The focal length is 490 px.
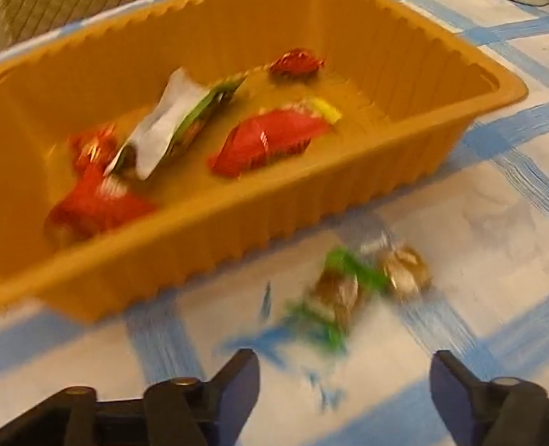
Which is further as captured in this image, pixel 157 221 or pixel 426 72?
pixel 426 72

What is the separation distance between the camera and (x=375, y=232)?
245mm

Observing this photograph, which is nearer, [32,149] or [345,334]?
[345,334]

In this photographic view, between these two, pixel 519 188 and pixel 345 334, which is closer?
pixel 345 334

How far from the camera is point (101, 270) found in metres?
0.186

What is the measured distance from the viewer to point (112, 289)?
0.204 m

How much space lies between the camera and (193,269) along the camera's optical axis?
227mm

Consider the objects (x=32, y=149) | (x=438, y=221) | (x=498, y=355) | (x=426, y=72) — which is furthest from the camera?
(x=32, y=149)

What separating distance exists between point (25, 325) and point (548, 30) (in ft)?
1.632

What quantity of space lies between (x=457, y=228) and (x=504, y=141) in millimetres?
90

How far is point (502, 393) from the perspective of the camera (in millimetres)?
90

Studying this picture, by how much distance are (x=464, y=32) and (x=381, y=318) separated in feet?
1.012

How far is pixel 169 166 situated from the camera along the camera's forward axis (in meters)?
0.290

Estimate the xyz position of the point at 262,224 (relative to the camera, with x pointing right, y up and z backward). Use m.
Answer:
(-0.005, -0.001, -0.221)

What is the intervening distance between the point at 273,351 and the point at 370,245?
7.4 cm

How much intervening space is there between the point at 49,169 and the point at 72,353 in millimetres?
143

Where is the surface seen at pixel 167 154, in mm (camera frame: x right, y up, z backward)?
(-59, 37, -260)

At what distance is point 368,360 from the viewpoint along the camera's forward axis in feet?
0.654

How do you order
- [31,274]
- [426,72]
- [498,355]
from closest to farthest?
[31,274], [498,355], [426,72]

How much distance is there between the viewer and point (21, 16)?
91.1 cm

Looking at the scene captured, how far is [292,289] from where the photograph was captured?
0.227 m

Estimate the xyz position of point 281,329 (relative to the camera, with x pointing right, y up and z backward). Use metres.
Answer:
(0.003, -0.047, -0.213)

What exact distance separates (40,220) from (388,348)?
19.8 centimetres
